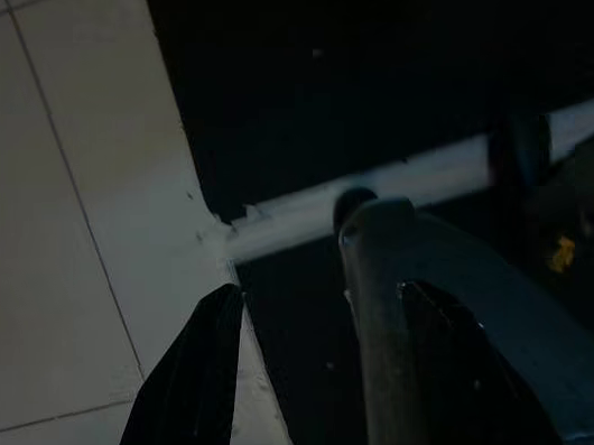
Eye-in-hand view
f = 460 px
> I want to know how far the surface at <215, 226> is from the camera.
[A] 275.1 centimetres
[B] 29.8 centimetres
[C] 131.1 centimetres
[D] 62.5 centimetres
D
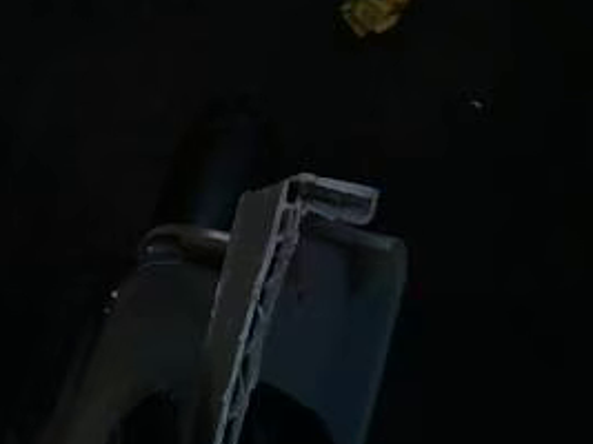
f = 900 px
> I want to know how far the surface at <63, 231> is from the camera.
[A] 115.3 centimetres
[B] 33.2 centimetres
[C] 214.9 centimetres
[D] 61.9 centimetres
D
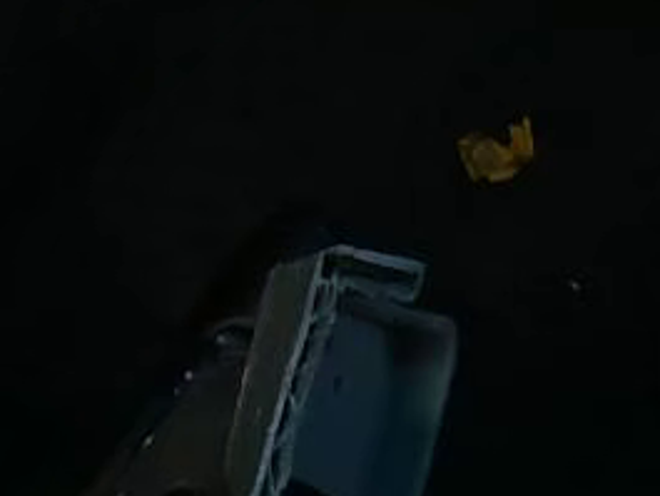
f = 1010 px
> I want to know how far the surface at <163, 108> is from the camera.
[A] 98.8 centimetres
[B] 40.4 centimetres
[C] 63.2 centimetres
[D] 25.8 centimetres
C
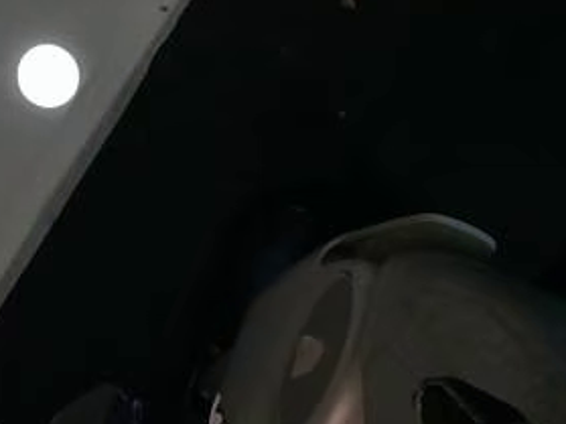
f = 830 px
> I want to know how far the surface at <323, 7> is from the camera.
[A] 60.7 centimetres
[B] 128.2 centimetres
A
